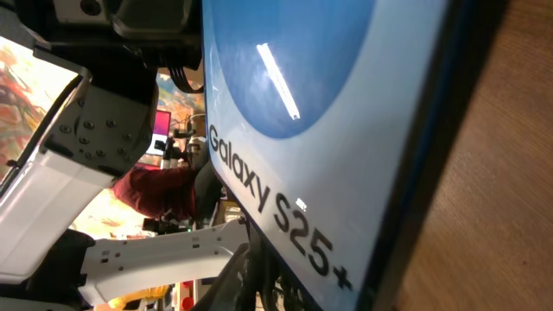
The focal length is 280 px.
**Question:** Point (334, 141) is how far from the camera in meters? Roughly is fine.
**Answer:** ~0.05 m.

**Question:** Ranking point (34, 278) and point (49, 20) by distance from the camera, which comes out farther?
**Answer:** Point (34, 278).

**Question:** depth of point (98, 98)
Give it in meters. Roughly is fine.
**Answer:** ~0.18 m.

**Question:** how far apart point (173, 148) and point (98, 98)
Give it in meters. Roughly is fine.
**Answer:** ~2.34 m.

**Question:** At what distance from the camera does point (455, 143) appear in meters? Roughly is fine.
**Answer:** ~0.31 m.

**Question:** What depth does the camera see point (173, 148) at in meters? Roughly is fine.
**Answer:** ~2.40 m.

